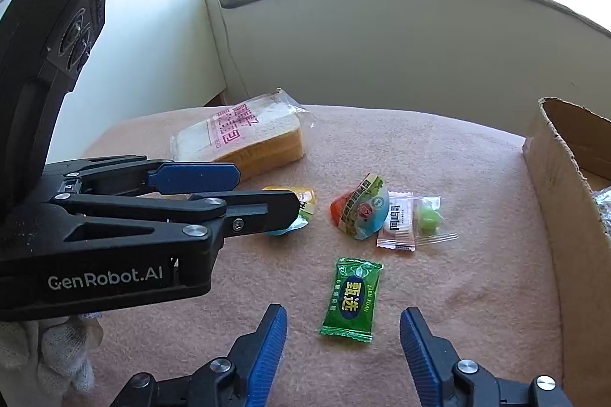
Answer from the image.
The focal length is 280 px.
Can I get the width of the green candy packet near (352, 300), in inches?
0.9in

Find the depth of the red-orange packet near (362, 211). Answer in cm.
15.9cm

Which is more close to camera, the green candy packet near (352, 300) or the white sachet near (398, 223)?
The green candy packet

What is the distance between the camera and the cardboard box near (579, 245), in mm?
109mm

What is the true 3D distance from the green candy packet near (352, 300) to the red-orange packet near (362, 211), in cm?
5.2cm

